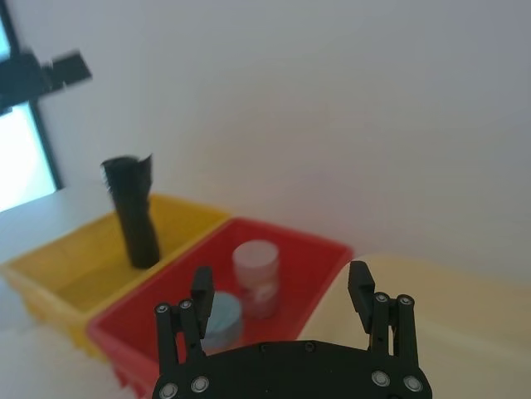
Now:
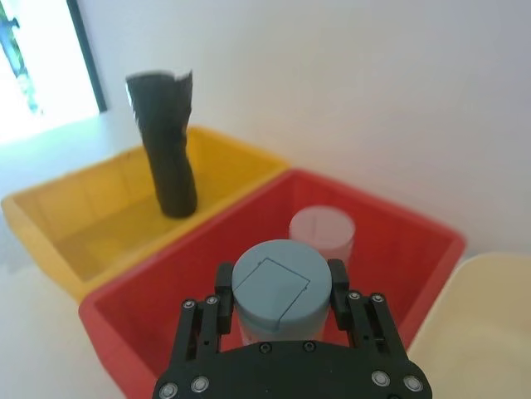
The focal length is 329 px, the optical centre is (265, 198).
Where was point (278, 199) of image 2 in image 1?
[224, 242]
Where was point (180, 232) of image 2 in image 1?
[153, 271]
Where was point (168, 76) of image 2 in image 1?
[132, 159]
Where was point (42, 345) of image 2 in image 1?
[44, 379]
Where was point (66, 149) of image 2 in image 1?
[33, 224]
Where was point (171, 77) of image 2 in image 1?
[135, 159]
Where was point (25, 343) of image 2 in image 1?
[27, 380]
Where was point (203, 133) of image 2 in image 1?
[162, 198]
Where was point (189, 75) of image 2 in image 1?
[149, 156]
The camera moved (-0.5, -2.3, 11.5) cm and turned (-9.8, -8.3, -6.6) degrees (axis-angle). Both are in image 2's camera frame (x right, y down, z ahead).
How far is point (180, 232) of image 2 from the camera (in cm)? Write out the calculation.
Match in image 1: (153, 271)
Lens distortion: small
With the camera's turn undone = (153, 271) rotated by (9.8, 8.3, 6.6) degrees = (202, 202)
Shift in y = 202 - 232 = -30 px
Pixels from centre = 202 - 198 = 4 px
Depth = (focal length * move down - pixels from centre * move ahead) / shift = (329 * (-2.3) - 4 * 11.5) / (-30) = (-756.7 - 46) / (-30) = -802.7 / (-30) = 26.8 cm
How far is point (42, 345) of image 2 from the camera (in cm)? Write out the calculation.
Match in image 1: (44, 379)
Lens distortion: small
With the camera's turn undone = (44, 379) rotated by (9.8, 8.3, 6.6) degrees = (106, 281)
Shift in x = 106 - 42 = 64 px
Pixels from centre = 106 - 265 = -159 px
Depth = (focal length * move right - pixels from centre * move ahead) / shift = (329 * (-0.5) - (-159) * 11.5) / 64 = (-164.5 - (-1828.5)) / 64 = 1664 / 64 = 26.0 cm
